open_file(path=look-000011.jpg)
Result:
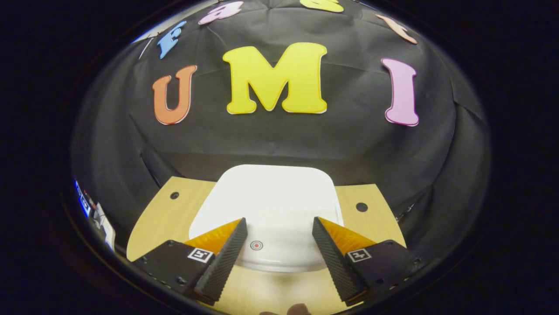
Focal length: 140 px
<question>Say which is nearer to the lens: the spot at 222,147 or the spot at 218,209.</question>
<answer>It looks like the spot at 218,209 is nearer.</answer>
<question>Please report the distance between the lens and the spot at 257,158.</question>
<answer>It's about 52.6 cm away.</answer>
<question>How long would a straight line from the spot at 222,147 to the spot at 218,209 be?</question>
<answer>39.0 cm</answer>
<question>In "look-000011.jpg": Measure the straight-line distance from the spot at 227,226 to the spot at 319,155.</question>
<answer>About 42.3 cm apart.</answer>
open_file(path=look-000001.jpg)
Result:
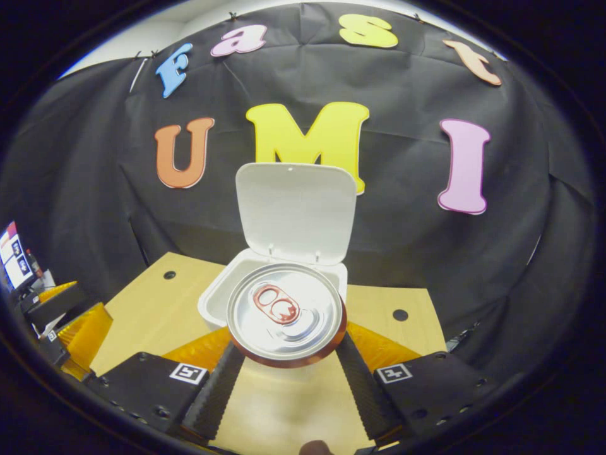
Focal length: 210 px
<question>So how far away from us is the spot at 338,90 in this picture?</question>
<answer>Its depth is about 42.6 cm.</answer>
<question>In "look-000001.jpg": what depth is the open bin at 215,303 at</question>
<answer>The camera is 26.1 cm from the open bin at 215,303.</answer>
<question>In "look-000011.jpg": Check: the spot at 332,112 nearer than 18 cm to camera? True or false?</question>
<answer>false</answer>
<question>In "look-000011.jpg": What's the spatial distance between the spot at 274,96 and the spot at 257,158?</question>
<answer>Close to 26.4 cm.</answer>
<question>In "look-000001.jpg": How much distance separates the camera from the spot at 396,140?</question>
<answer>44.4 cm, roughly.</answer>
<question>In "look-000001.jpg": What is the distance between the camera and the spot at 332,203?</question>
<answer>29.0 cm.</answer>
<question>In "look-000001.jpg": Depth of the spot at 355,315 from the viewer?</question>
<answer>54.0 cm from the camera.</answer>
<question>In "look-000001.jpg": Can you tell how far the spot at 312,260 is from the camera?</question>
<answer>That's 35.8 cm.</answer>
